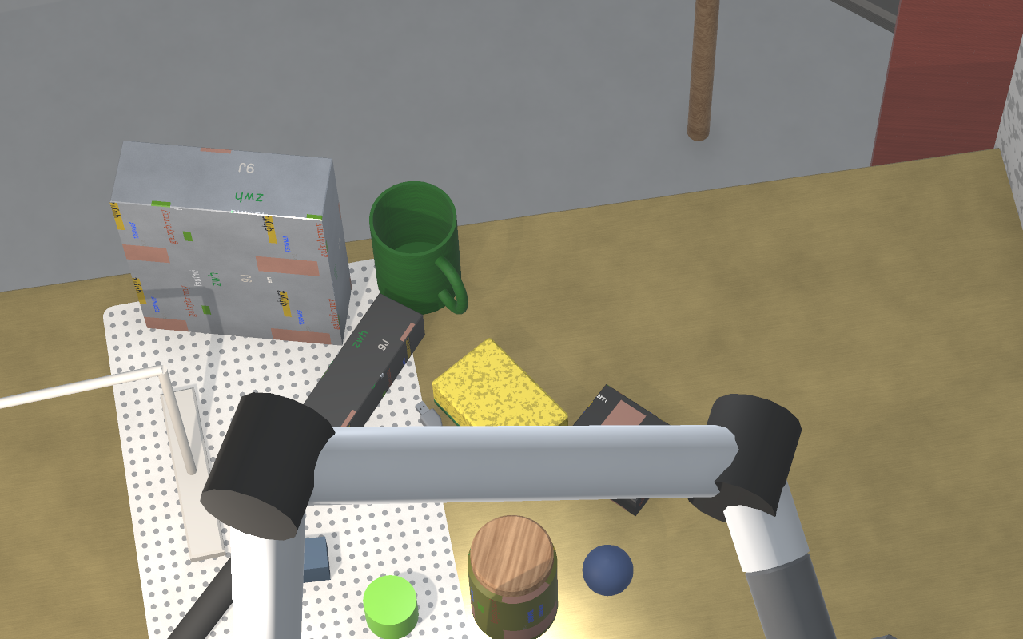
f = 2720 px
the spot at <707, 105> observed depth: 3.3 meters.
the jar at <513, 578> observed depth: 2.2 meters.
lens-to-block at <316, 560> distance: 2.3 meters.
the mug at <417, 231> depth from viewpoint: 2.4 meters.
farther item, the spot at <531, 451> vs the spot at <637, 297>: The spot at <637, 297>.
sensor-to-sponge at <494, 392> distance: 2.3 meters.
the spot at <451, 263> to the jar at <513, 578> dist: 0.3 meters.
